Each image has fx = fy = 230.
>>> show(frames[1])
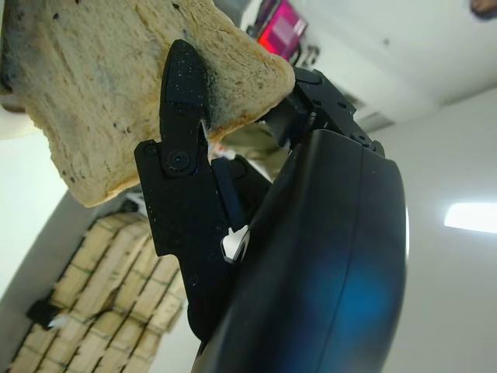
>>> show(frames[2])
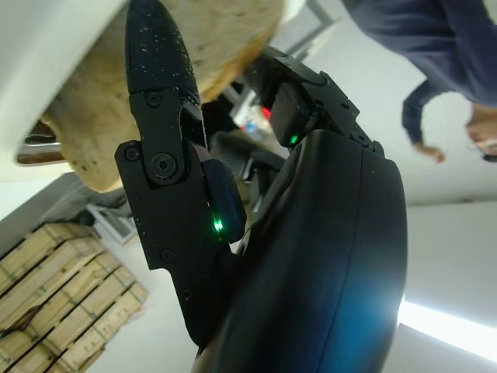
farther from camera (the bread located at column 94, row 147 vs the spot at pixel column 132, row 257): spot at pixel column 132, row 257
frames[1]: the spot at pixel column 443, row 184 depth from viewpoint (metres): 2.28
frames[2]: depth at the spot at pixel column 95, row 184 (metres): 0.12
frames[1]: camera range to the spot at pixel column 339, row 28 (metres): 2.27
